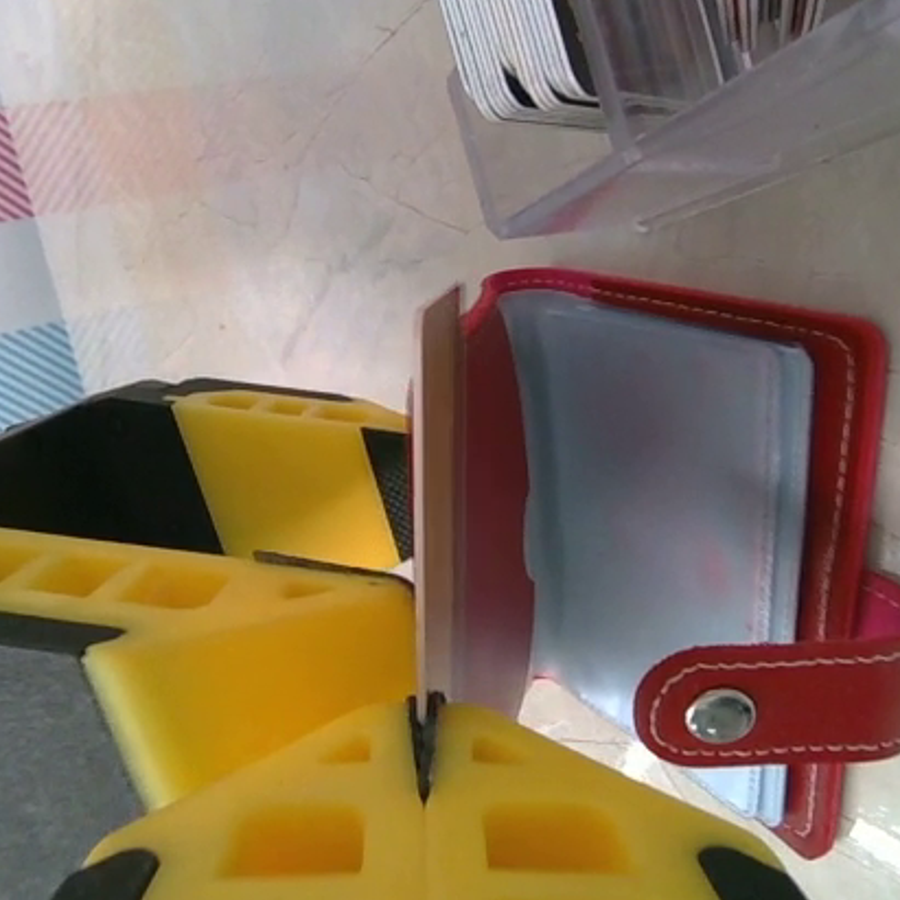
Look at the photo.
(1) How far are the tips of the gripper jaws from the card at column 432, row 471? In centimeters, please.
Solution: approx. 3.1 cm
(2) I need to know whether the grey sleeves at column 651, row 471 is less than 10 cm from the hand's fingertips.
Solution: yes
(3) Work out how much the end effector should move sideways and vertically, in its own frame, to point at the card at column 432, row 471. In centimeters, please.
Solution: right: 0.1 cm; up: 2.8 cm
